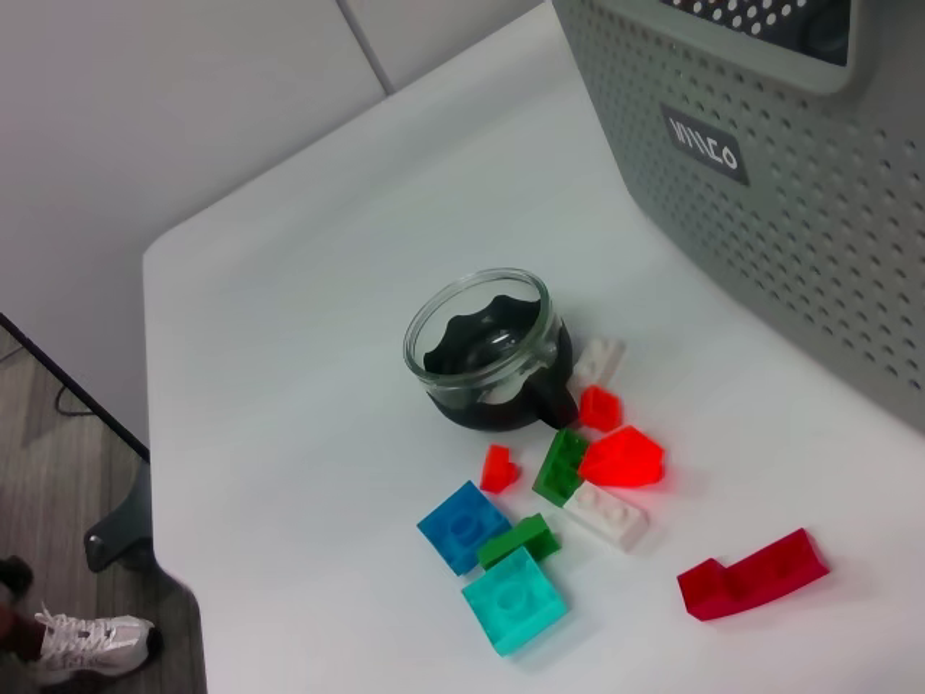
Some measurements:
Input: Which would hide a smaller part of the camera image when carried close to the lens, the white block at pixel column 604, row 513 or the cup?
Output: the white block
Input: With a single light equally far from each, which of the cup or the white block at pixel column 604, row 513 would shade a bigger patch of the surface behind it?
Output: the cup
